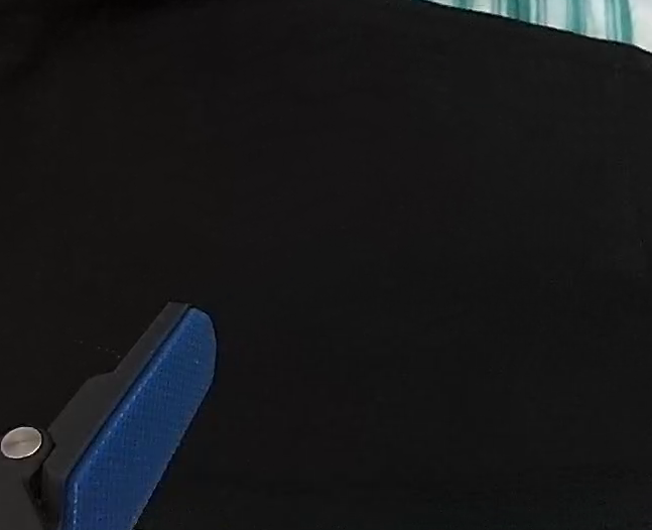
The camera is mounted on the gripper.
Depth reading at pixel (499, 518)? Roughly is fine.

about 169 mm

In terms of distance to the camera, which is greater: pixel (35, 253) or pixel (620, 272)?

pixel (35, 253)

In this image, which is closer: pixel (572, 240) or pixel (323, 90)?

pixel (572, 240)

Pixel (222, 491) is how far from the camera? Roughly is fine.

about 188 mm

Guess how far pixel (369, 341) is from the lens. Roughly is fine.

about 195 mm

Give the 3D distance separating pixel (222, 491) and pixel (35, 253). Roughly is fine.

about 114 mm

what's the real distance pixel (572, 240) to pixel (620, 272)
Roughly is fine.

about 19 mm

